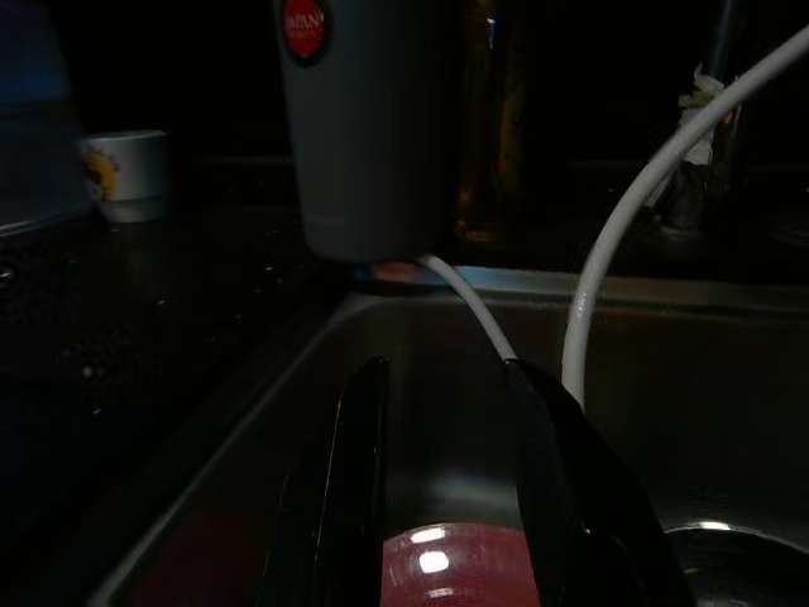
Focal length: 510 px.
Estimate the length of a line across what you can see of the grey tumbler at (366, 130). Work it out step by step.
Actual size ~ 12.4 cm
Edge pixels: (291, 130), (455, 130)
Apparent size = 455 - 291 = 164 px
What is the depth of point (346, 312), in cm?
39.2
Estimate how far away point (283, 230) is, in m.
0.478
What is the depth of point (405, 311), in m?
0.407
